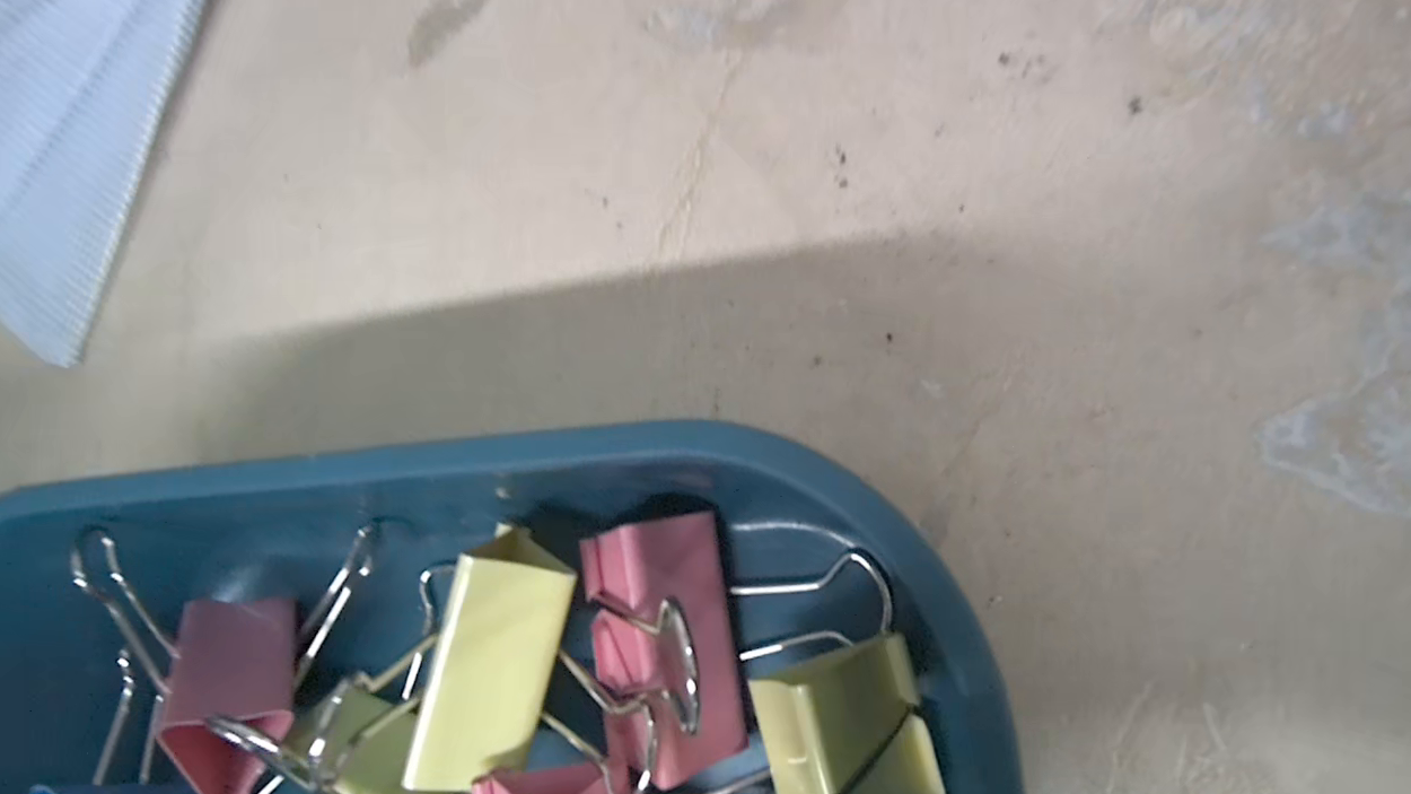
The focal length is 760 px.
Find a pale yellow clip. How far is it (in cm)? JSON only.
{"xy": [513, 589], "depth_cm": 17.1}
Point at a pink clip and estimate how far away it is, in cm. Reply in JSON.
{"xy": [227, 673], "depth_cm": 19.0}
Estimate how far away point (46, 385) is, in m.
0.266
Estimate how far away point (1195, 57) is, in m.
0.161
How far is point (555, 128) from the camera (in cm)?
20.8
